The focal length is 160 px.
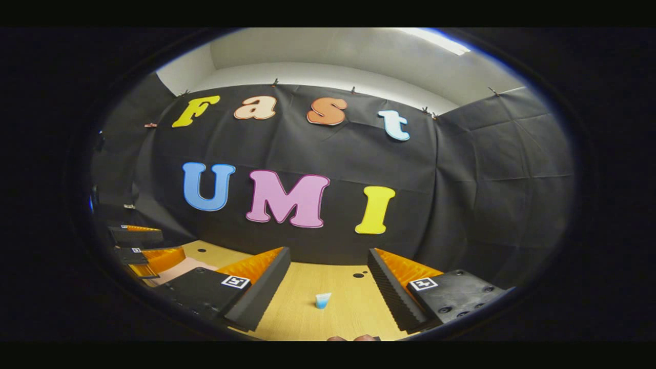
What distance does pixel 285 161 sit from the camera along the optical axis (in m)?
0.689

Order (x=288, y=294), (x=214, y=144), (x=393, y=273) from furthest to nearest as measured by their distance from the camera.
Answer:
(x=214, y=144)
(x=288, y=294)
(x=393, y=273)

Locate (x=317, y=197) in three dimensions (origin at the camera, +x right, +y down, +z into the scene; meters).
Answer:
(-0.050, 0.003, 0.717)

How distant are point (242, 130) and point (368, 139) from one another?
26.46 inches

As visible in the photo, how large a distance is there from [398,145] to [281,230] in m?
0.794

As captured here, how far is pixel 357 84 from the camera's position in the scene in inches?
29.51

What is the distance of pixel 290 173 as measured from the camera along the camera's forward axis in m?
0.697

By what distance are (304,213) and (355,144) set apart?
1.500ft

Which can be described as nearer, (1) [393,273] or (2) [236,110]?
(1) [393,273]

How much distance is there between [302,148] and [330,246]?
0.561m

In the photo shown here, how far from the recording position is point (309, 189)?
27.95 inches

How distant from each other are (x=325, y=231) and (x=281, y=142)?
1.764 ft

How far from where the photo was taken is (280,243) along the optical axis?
0.726 meters

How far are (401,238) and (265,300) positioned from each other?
0.869 m

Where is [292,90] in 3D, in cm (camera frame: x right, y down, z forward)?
(-21.5, -72.2, 67.9)

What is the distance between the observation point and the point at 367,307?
0.443m

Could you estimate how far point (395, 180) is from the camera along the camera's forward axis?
0.749 meters

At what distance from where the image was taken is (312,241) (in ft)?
2.427

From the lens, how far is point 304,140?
27.20 inches

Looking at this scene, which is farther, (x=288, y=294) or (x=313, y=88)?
(x=313, y=88)

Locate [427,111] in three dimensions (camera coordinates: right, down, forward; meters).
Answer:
(0.717, -0.700, 0.753)

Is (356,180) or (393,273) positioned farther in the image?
(356,180)

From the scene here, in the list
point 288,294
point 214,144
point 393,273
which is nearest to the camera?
point 393,273
